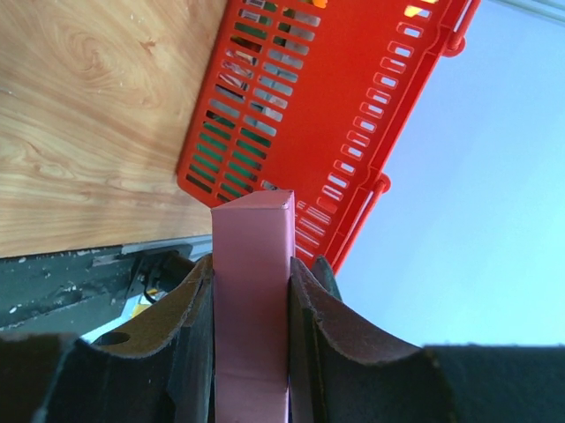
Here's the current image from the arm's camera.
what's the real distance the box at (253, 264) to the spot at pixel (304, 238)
approx. 31.6 centimetres
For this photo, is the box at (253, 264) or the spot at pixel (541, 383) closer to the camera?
the spot at pixel (541, 383)
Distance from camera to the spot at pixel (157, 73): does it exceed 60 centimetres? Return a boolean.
false
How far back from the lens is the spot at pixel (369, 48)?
approx. 38.3 centimetres
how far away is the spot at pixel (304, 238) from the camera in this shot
approx. 43.7 centimetres
